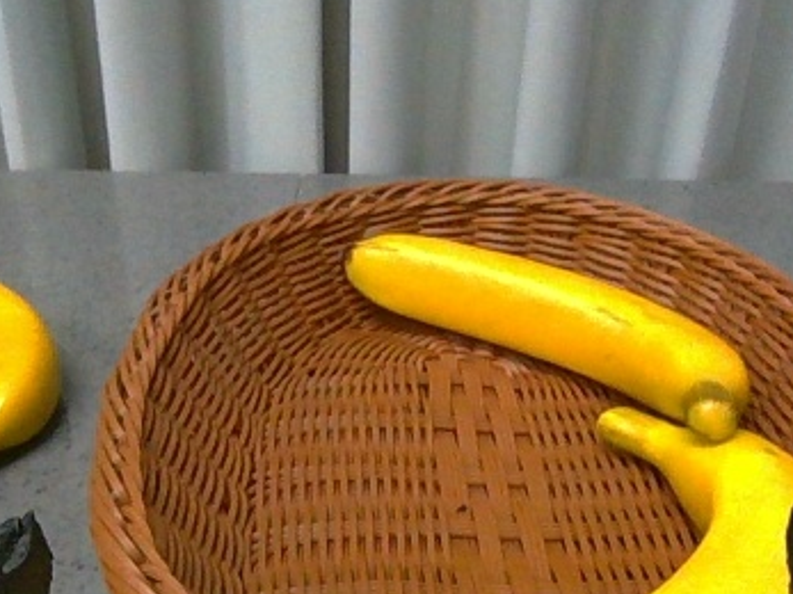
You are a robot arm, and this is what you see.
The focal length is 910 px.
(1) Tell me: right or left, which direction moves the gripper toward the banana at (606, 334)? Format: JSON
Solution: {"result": "right"}
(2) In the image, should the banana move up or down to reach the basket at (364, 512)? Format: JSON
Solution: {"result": "down"}
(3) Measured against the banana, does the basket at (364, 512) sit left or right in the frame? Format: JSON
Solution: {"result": "left"}
